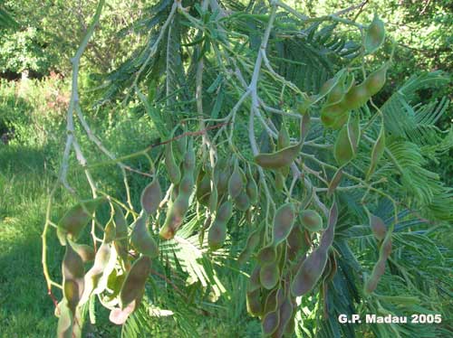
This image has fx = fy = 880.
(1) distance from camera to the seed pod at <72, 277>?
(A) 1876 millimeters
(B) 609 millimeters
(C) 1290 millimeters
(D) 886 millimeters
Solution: (B) 609 millimeters
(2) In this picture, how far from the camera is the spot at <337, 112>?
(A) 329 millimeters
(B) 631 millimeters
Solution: (B) 631 millimeters
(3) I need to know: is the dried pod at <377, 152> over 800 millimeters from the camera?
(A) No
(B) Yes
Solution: (A) No
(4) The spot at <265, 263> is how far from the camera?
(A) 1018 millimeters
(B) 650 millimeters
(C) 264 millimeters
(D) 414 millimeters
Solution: (B) 650 millimeters
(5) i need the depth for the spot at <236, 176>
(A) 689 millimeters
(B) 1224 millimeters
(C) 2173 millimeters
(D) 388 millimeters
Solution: (A) 689 millimeters
